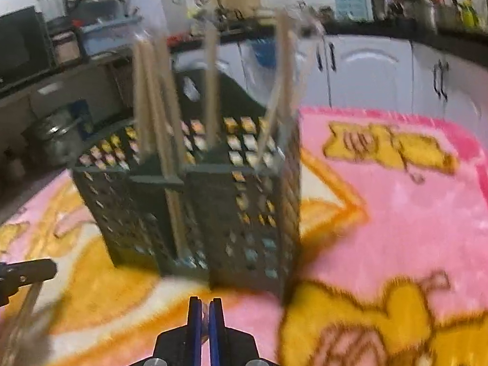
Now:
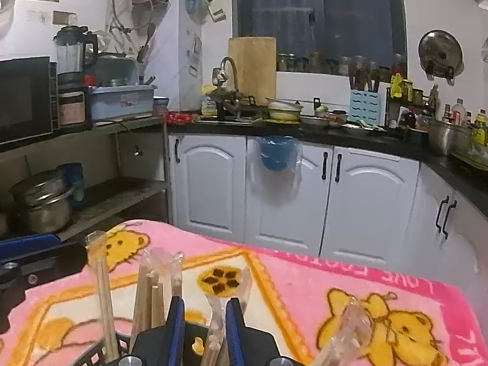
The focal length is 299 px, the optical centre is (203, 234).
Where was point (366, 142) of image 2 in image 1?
[355, 30]
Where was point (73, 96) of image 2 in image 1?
[65, 37]
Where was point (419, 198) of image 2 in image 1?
[416, 72]
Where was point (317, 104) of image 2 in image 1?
[302, 7]
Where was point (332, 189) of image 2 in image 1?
[331, 78]
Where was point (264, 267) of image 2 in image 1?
hidden
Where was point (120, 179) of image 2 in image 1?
[125, 110]
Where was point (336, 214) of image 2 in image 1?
[340, 101]
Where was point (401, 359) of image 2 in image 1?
[411, 161]
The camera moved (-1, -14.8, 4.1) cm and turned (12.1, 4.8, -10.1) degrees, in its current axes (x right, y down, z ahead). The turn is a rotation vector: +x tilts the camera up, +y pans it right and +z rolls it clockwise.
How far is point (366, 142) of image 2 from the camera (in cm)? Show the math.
In image 1: (355, 30)
Lens distortion: too large to triangulate
Depth ≈ 110.3 cm
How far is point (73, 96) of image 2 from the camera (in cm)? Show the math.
In image 1: (65, 37)
Lens distortion: too large to triangulate
Depth ≈ 95.6 cm
